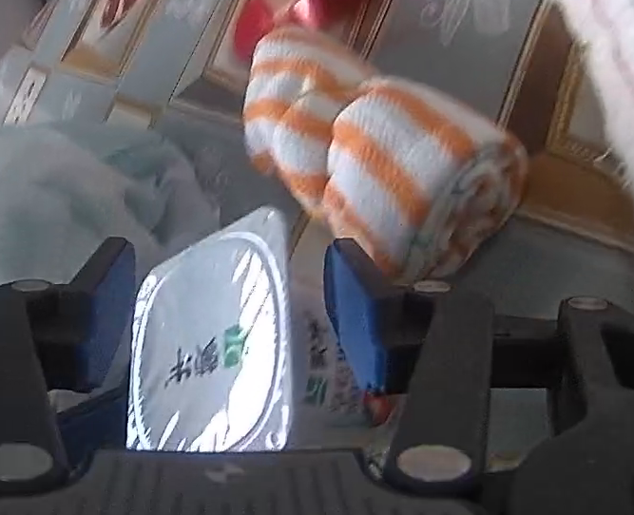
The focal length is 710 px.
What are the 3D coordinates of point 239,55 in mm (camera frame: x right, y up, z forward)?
(-37, 96, 326)

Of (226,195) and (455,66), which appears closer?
(455,66)

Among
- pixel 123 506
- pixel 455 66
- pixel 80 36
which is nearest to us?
pixel 123 506

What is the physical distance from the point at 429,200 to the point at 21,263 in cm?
16.8

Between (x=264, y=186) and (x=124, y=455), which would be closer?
(x=124, y=455)

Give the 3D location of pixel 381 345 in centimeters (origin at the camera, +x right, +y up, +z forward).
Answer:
(0.9, -1.2, 9.6)

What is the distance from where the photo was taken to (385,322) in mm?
99

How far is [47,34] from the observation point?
1.909 feet

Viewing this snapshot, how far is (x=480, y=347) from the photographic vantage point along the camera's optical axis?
0.085 m

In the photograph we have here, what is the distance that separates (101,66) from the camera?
1.492 ft

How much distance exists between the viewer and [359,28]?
26.2cm

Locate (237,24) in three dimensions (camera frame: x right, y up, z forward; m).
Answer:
(-0.039, 0.116, 0.339)

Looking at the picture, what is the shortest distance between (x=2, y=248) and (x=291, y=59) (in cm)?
13.2

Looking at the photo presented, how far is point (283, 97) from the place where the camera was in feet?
0.704

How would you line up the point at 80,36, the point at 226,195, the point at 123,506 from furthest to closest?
1. the point at 80,36
2. the point at 226,195
3. the point at 123,506

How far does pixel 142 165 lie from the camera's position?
314 mm

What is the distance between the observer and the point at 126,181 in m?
0.299

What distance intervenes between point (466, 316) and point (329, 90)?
127mm

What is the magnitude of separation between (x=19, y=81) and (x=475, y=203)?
0.540 meters

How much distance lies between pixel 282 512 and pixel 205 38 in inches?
13.18

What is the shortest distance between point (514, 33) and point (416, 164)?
0.245ft

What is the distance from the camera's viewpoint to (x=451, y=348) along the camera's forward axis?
8.4cm

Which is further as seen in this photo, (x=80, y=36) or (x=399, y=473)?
(x=80, y=36)
